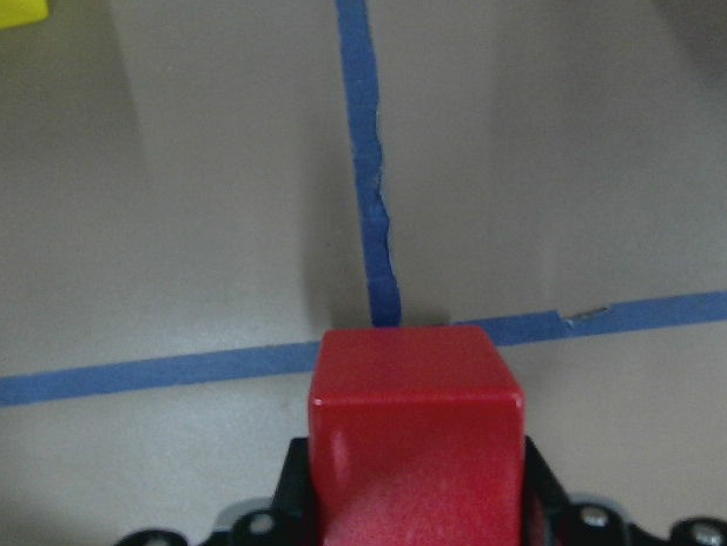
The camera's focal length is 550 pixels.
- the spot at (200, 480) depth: 7 inches
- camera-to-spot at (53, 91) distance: 6 inches
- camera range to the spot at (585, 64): 6 inches
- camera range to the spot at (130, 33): 6 inches
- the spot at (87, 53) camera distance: 6 inches
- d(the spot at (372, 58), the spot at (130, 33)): 3 inches
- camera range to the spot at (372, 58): 6 inches
